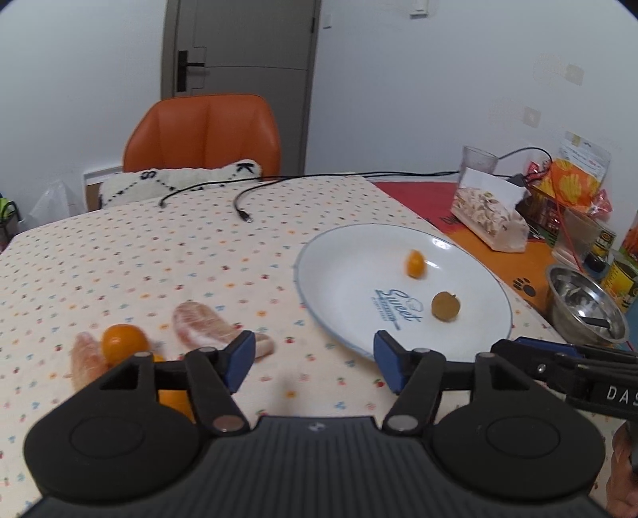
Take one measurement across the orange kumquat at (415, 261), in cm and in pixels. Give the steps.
Real size ≈ 3.1 cm
Opposite edges: (415, 250), (415, 279)
Size in pixels = 279 − 250 = 29 px
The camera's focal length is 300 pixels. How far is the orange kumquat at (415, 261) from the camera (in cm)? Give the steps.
Depth = focal length × real size ÷ size in pixels = 300 × 3.1 ÷ 29 = 32.1 cm
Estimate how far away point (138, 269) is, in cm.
28.6
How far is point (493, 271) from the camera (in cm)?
36.0
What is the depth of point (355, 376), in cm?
21.1
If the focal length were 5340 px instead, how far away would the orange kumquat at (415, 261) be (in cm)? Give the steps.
Depth = focal length × real size ÷ size in pixels = 5340 × 3.1 ÷ 29 = 570.8 cm
